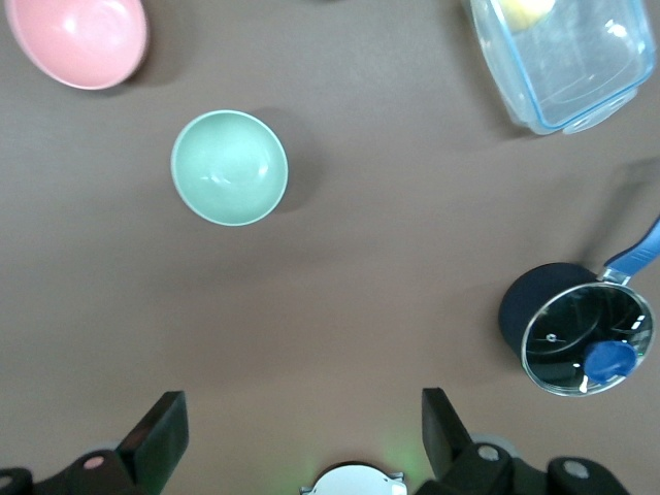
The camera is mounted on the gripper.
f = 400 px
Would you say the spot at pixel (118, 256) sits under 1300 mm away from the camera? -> yes
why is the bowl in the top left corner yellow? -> it isn't yellow, the bowl in the top left corner is pink.
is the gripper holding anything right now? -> no, the gripper's jaws are open and there's nothing between them that it's holding.
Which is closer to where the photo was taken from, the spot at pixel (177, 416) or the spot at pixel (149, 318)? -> the spot at pixel (177, 416)
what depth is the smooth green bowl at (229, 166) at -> approx. 513 mm
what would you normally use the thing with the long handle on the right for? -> it's a pot with a lid, so it's normally used for cooking or heating food on a stove.
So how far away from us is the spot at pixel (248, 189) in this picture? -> approx. 523 mm
